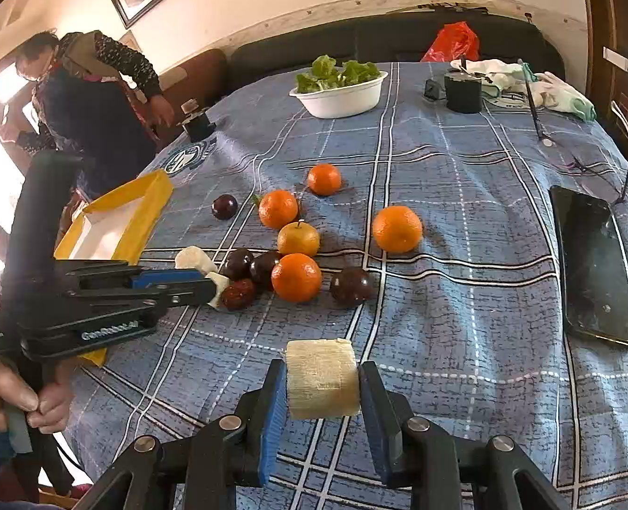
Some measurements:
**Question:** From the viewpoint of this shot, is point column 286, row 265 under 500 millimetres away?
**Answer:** yes

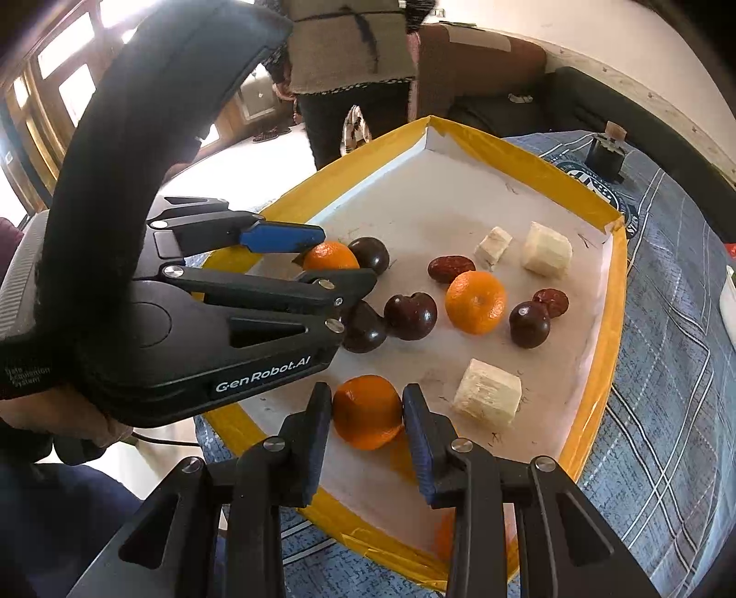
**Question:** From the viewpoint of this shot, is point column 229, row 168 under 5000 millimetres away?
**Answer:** yes

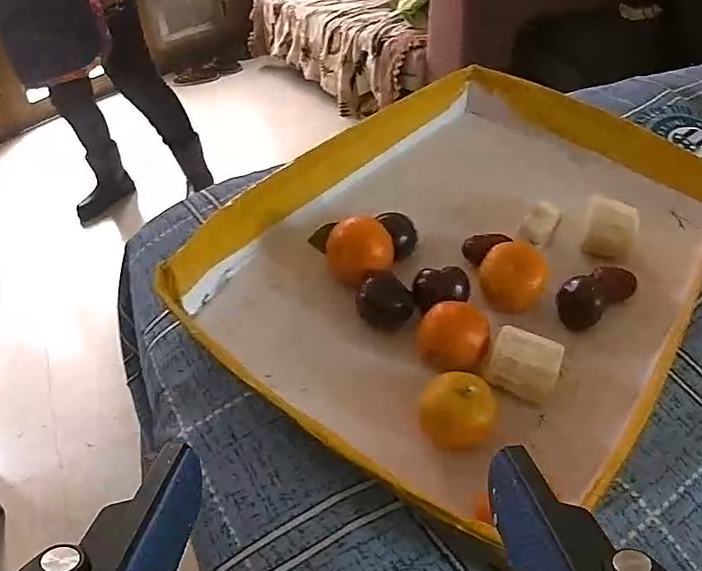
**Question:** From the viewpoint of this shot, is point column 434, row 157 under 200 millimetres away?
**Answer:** no

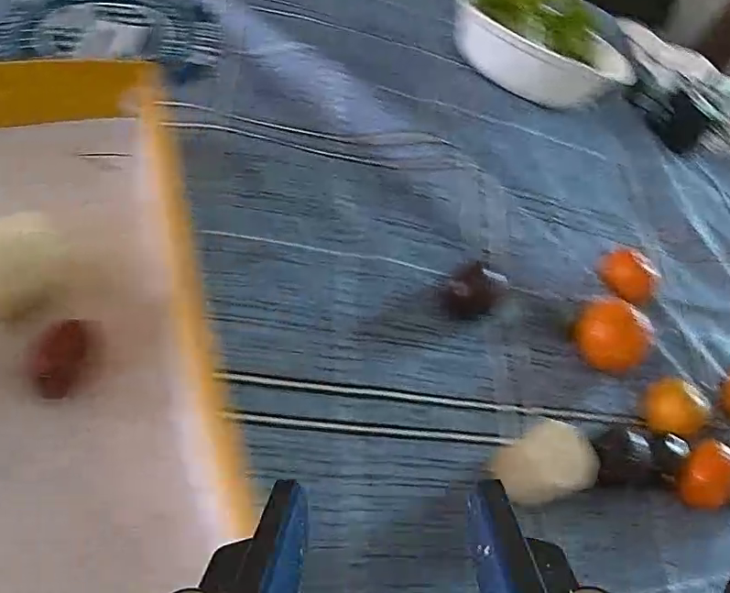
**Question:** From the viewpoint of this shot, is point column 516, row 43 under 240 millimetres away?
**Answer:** no

